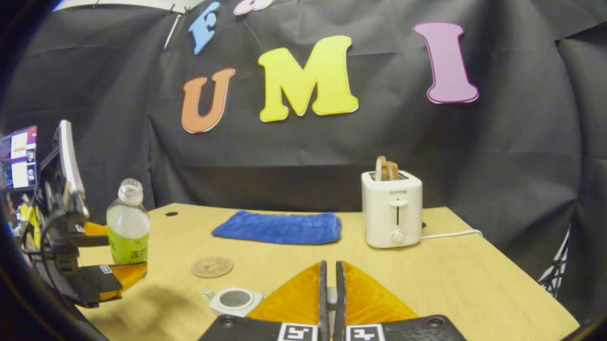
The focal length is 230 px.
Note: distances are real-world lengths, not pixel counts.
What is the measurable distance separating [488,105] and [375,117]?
35.3 cm

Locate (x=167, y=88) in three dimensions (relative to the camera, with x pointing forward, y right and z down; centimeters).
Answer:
(104.4, -79.8, -51.3)

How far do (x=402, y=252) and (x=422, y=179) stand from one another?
11.93 inches

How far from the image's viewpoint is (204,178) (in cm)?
93.2

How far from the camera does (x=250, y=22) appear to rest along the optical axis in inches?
32.40

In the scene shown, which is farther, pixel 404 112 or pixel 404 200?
pixel 404 112

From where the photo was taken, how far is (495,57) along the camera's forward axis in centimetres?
39.9

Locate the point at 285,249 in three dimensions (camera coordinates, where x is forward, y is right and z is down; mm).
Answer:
(498, -46, 207)

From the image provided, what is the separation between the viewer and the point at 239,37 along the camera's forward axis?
850 mm

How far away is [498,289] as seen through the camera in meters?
0.20

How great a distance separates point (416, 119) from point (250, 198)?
2.152 ft

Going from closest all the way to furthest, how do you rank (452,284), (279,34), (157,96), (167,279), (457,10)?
(452,284) → (167,279) → (457,10) → (279,34) → (157,96)

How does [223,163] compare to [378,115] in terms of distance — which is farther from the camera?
[223,163]

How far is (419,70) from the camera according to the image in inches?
21.00

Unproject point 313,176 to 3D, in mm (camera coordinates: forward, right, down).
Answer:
(734, 32, 21)

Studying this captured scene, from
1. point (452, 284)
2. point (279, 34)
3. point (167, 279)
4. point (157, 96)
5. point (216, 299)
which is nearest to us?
point (216, 299)

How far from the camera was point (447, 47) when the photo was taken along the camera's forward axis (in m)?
0.46

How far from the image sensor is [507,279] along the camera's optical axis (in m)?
0.21

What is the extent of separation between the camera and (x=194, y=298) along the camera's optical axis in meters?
0.29

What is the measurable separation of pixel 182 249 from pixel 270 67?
0.75m

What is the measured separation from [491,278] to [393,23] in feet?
2.73

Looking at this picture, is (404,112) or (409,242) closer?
(409,242)

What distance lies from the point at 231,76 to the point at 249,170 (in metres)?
0.47
